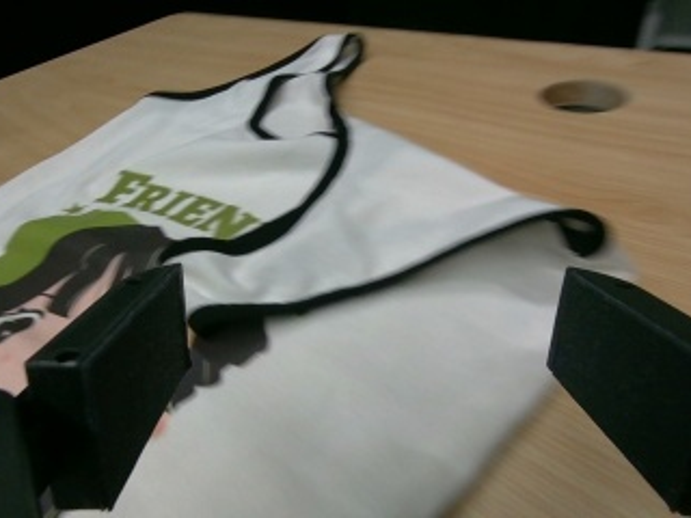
the surface at (534,380) distance from lens: 146 mm
the surface at (173,225) distance from lens: 238 mm
the surface at (417,452) distance from lens: 133 mm
the surface at (223,491) distance from lens: 132 mm
the surface at (489,46) distance from lens: 381 mm
the surface at (264,203) distance from lens: 243 mm
measured distance the surface at (417,452) to the surface at (584,240): 95 mm
the surface at (584,240) range from camera: 169 mm
